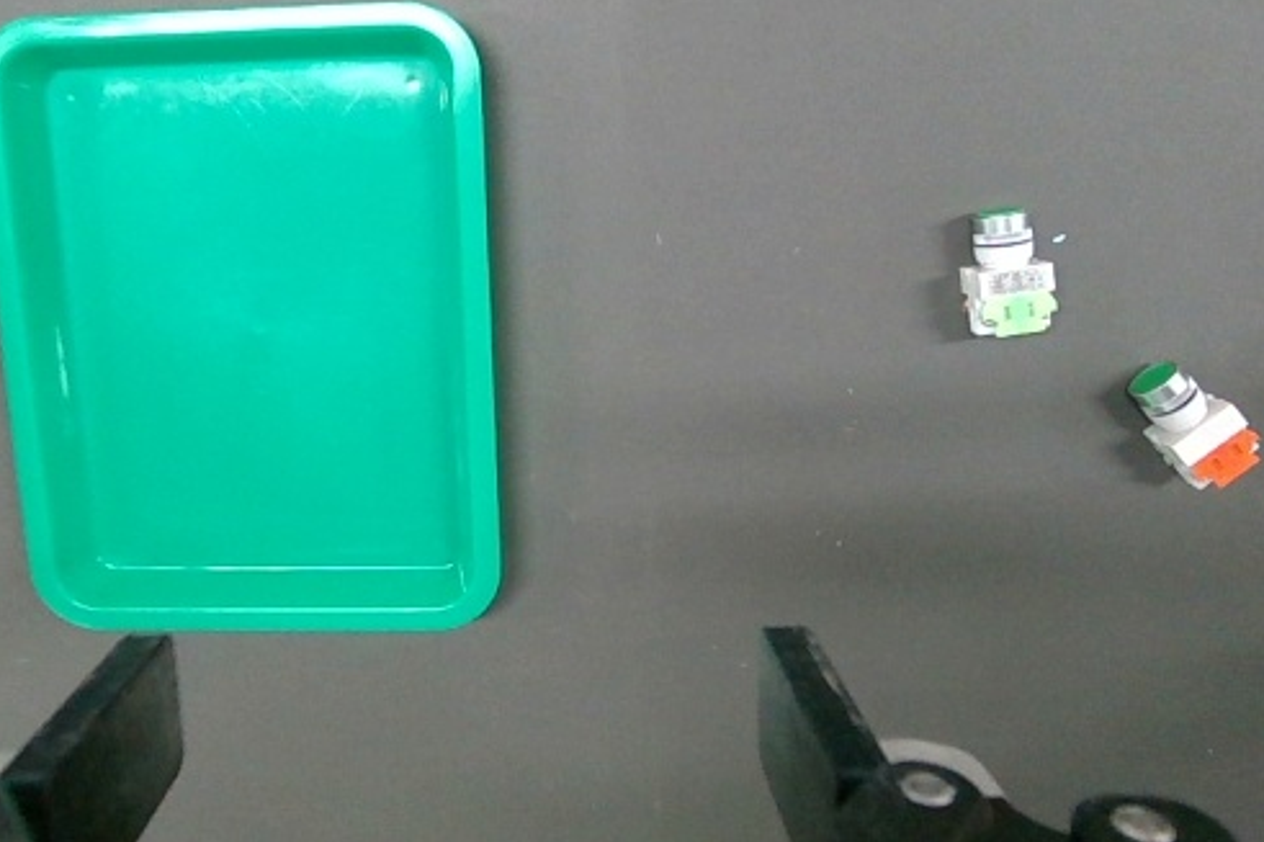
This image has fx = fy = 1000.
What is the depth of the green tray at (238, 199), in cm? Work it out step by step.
True span: about 33.2 cm
Opposite edges: (224, 12), (251, 630)
Span in the image = sqrt((251 - 224)^2 + (630 - 12)^2) = 619 px
Distance from the camera = focal length * true span / span in the image = 1000 * 33.2 / 619 = 53.6 cm
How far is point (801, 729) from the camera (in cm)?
12.4
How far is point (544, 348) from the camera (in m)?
0.544
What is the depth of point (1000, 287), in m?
0.495
